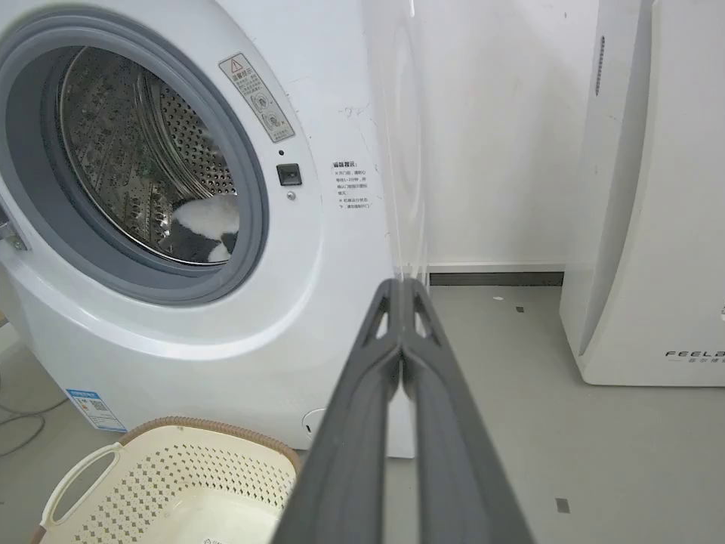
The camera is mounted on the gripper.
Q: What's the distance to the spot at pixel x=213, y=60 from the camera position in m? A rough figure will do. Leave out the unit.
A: 0.34
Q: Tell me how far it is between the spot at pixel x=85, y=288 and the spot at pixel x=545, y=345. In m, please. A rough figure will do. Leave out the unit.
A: 0.82
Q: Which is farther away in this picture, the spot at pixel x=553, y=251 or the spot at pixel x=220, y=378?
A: spot at pixel x=553, y=251
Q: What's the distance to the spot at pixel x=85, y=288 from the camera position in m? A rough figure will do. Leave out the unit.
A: 0.55
